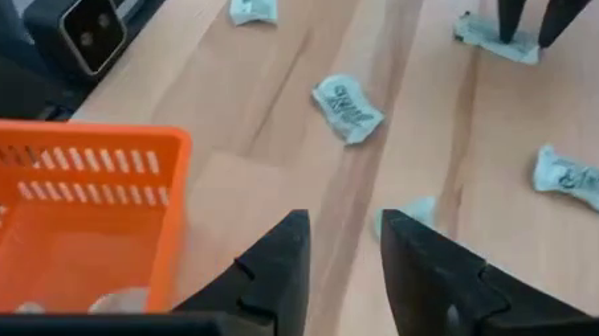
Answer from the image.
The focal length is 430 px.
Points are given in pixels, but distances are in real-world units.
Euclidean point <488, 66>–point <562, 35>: 2.8 in
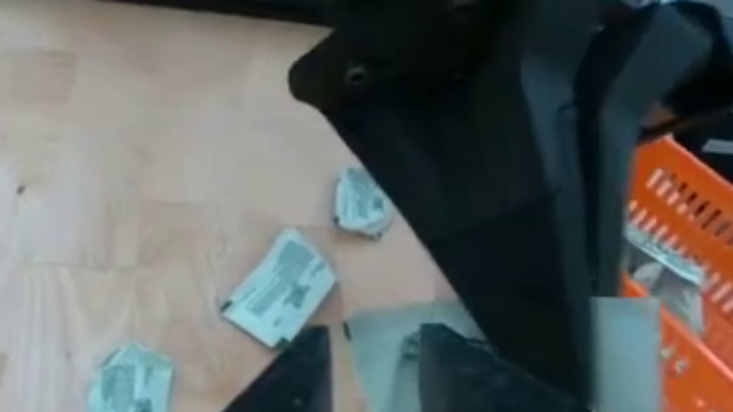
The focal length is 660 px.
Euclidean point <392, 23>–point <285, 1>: 15.0 in
